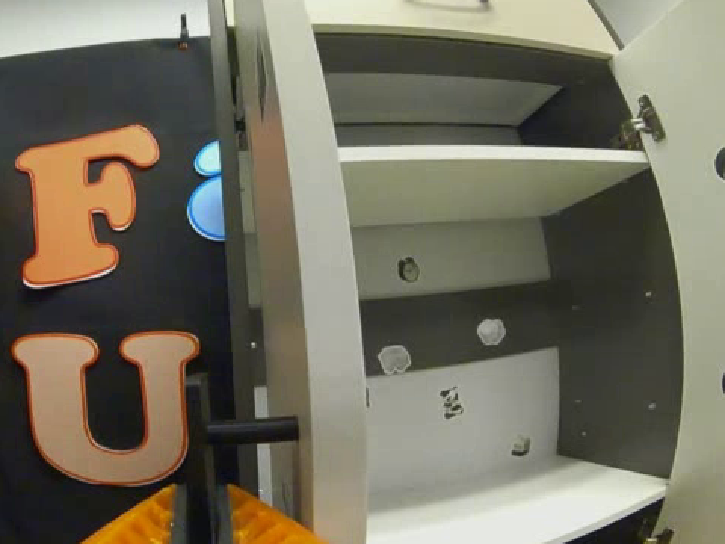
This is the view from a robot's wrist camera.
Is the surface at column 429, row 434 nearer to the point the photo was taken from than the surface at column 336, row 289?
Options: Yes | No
No
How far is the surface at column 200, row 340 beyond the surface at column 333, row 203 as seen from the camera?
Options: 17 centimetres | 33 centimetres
17 centimetres
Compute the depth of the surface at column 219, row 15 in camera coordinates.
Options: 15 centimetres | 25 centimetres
15 centimetres
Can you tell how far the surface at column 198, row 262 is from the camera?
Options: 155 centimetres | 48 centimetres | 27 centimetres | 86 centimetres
27 centimetres
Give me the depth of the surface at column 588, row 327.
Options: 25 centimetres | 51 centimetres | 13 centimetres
25 centimetres
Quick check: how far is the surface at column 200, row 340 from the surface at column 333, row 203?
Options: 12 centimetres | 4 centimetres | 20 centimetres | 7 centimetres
20 centimetres
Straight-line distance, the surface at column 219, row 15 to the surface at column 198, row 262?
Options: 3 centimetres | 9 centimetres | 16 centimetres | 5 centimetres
16 centimetres
